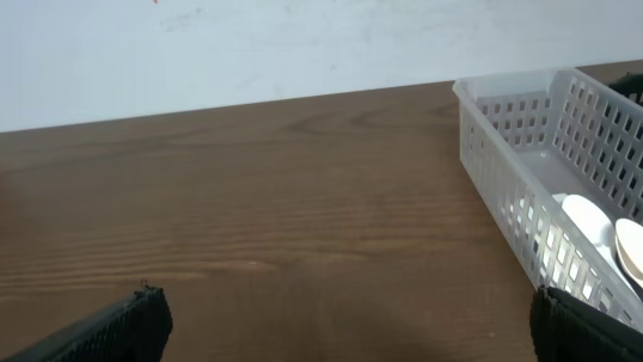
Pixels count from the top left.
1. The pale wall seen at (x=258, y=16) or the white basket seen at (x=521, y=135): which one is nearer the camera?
The white basket is nearer.
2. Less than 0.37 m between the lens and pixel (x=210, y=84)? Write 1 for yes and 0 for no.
0
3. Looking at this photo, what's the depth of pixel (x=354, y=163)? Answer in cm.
44.5 cm or so.
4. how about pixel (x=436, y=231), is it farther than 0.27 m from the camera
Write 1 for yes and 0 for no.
1
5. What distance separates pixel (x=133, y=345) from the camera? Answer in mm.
Depth: 86 mm.
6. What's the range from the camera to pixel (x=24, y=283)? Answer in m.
That's 0.350 m.
